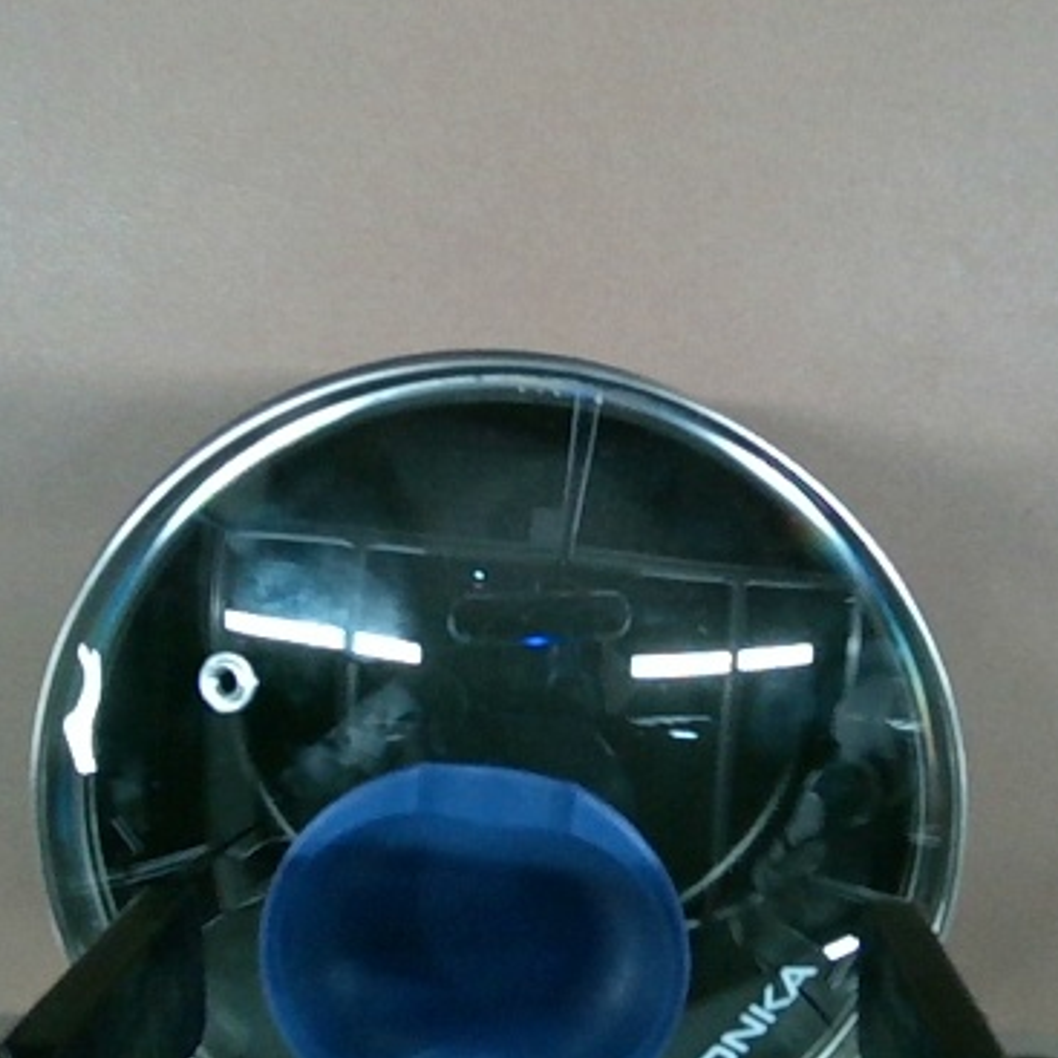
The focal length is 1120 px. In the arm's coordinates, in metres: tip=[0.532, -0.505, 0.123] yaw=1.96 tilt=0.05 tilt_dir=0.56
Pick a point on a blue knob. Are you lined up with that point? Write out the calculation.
Blue knob: at (474, 947)
Where the gripper would land: (532, 962)
Gap right in the picture ~ -0.008 m
Gap up in the picture ~ 0.003 m
Picture right, in the arm's axes = (cos(yaw), sin(yaw)) = (cos(1.96), sin(1.96)) = (-0.379, 0.925)
Picture up, in the arm's axes = (-sin(yaw), cos(yaw)) = (-0.925, -0.379)
Move = gap right * picture right + gap up * picture up = -0.008 * (-0.379, 0.925) + 0.003 * (-0.925, -0.379) = (0.000, -0.009) m
New position = tip + move = (0.532, -0.505) + (0.000, -0.009) = (0.532, -0.514) m
Distance to move = sqrt(0.000**2 + (-0.009)**2) = 0.009 m
Lined up (within 0.02 m)? 0.009 < 0.02, so yes
